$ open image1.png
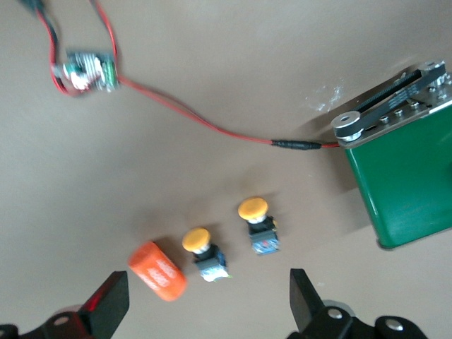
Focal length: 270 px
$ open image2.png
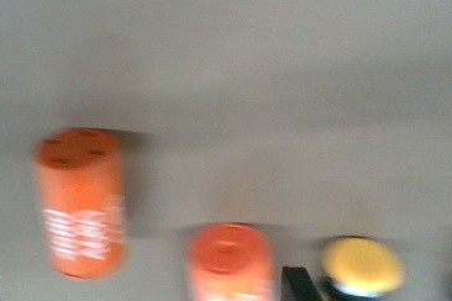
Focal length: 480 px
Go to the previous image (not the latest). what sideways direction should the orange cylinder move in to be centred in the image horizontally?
Right.
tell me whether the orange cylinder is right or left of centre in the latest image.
Left.
